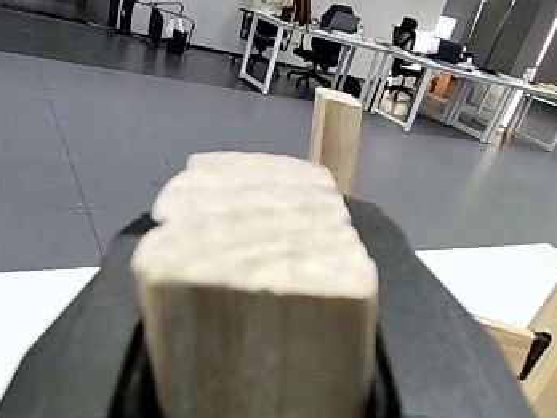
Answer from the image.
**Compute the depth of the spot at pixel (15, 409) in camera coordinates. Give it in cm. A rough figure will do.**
It's 6 cm away.

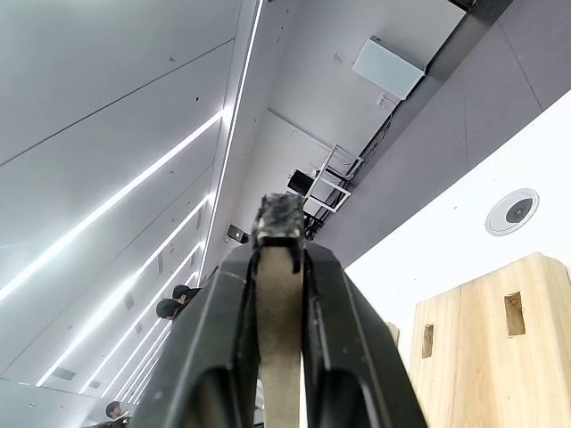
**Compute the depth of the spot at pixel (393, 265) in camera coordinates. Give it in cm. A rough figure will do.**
It's 46 cm away.

